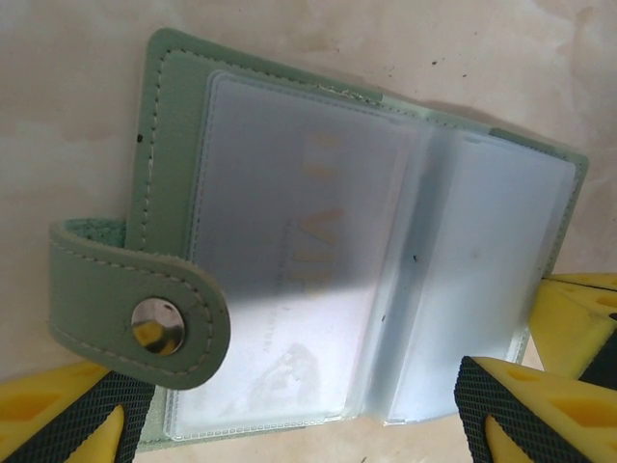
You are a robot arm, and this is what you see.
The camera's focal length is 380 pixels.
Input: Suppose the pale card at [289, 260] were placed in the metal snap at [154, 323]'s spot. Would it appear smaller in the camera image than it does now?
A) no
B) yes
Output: A)
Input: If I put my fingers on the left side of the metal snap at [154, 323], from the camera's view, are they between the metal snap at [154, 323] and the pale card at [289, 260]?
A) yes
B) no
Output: B)
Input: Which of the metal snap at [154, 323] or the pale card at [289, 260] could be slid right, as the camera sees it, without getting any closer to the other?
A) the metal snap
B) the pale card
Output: B)
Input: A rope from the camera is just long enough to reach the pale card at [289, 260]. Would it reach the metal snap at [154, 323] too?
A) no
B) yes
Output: B)
